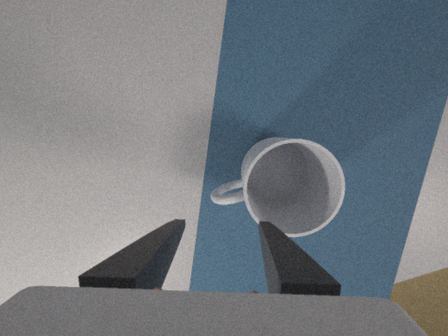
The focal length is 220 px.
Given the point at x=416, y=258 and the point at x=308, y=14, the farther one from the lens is the point at x=416, y=258.
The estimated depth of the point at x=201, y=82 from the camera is 279 mm.
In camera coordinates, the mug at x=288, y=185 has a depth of 288 mm.
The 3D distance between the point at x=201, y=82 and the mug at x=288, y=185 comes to 174 mm.
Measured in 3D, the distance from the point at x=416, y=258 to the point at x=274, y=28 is 362 mm.
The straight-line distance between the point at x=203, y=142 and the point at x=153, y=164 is 73 mm.
